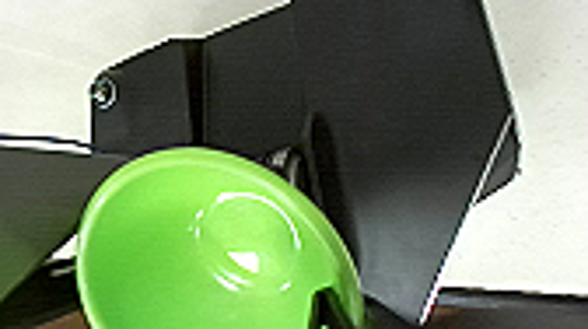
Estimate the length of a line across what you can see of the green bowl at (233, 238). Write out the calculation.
Actual size ≈ 11.7 cm
Edge pixels: (78, 238), (341, 238)
Apparent size = 341 − 78 = 263 px
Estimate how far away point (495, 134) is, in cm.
34.1
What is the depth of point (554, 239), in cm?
55.5
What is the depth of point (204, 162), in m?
0.132
